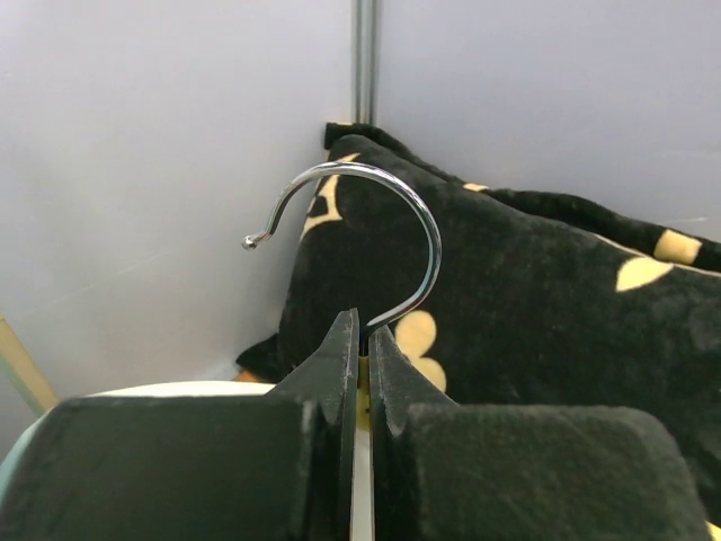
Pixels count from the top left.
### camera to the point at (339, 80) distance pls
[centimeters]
about 64.4 cm

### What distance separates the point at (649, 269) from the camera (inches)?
about 15.8 in

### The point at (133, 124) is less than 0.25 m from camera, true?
no

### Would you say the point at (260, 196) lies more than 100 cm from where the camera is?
no

